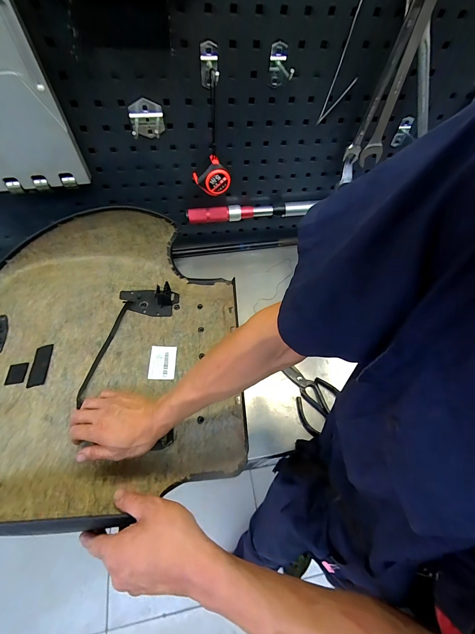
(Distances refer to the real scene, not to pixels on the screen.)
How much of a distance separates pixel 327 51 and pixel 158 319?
0.57 meters

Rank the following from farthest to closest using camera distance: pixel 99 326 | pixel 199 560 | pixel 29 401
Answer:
pixel 99 326 → pixel 29 401 → pixel 199 560

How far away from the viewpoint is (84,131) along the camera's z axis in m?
0.48

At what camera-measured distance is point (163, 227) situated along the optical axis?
58.9cm

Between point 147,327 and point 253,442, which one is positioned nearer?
point 253,442

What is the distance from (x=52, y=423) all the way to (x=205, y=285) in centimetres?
41.0

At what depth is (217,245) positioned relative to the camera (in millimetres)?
754

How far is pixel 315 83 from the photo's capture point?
0.51m

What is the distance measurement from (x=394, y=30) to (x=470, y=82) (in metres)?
0.23

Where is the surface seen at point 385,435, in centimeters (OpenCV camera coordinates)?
(11.4, 9.1, 21.4)

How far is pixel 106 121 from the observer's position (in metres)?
0.47

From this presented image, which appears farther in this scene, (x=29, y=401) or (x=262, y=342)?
(x=29, y=401)

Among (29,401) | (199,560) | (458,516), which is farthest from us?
(29,401)

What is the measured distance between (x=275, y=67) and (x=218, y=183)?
19.8cm

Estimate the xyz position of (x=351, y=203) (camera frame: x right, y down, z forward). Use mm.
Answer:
(102, -102, 250)

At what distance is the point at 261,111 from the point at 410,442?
22.50 inches

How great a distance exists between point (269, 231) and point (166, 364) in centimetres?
45.3

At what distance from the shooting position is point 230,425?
1.627 ft

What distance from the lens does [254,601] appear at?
24.6 cm

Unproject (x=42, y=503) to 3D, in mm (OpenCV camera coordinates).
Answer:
(-287, 275, 412)

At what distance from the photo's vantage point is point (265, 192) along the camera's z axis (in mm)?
665

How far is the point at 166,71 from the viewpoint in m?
0.43

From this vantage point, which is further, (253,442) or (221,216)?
(221,216)
